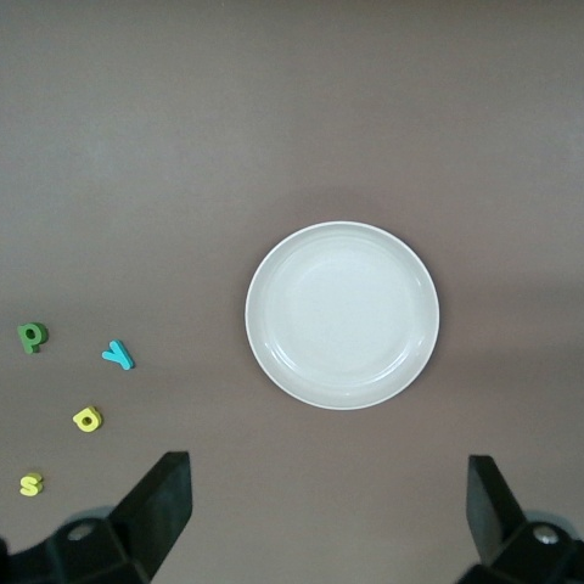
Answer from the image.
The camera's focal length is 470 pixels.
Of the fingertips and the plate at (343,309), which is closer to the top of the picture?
The plate at (343,309) is closer to the top edge than the fingertips.
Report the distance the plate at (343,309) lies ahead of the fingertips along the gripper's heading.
33.9 centimeters from the fingertips.
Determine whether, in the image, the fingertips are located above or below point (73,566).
In the image, the fingertips are above point (73,566).
